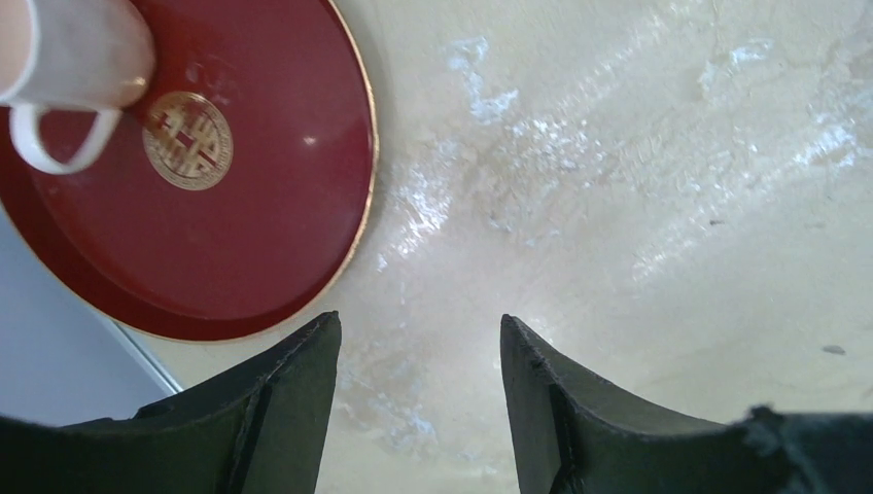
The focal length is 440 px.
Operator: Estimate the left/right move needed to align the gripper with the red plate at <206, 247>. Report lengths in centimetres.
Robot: 17.6 left
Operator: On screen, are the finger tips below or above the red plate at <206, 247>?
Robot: below
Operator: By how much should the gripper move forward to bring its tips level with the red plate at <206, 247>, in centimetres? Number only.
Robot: 15.0
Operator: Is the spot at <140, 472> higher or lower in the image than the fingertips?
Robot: lower
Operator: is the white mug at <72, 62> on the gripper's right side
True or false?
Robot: false
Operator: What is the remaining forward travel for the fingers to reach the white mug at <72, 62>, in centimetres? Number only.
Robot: 17.1
